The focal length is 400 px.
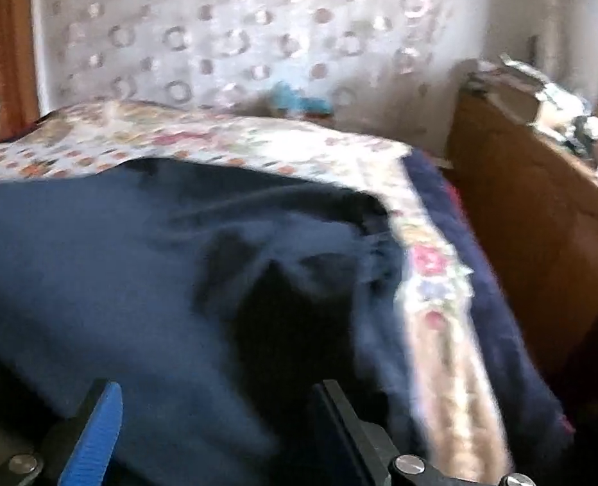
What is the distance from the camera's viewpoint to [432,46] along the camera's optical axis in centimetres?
184.5

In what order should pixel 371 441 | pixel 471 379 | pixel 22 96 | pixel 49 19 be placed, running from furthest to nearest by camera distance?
pixel 49 19 > pixel 22 96 > pixel 471 379 > pixel 371 441

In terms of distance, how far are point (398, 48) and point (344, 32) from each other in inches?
11.13

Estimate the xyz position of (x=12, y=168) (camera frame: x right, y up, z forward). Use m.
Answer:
(-0.348, 0.105, 0.405)

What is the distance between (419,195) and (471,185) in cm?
80.7

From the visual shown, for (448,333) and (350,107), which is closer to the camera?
(448,333)

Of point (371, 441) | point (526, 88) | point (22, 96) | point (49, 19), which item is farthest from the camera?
point (49, 19)

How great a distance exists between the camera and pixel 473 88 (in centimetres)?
184.1

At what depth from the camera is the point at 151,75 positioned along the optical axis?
1.904 metres

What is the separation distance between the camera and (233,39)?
183.0 cm

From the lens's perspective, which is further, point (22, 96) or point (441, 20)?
point (441, 20)

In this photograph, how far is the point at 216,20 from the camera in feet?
5.794

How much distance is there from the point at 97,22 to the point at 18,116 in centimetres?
95.2

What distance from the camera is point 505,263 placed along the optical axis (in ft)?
4.986

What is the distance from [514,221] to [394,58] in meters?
0.997

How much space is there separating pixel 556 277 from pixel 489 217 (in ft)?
1.685

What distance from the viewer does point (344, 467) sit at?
0.084 m

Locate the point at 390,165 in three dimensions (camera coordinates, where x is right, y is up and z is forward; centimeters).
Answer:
(31.7, 26.7, 134.3)

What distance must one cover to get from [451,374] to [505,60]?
1.557 metres

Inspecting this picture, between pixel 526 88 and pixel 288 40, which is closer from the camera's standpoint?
pixel 526 88

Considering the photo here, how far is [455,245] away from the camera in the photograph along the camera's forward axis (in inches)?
39.19

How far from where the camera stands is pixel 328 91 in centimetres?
199.3

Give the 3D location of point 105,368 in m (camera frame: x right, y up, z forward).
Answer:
(-0.080, -0.053, 0.150)
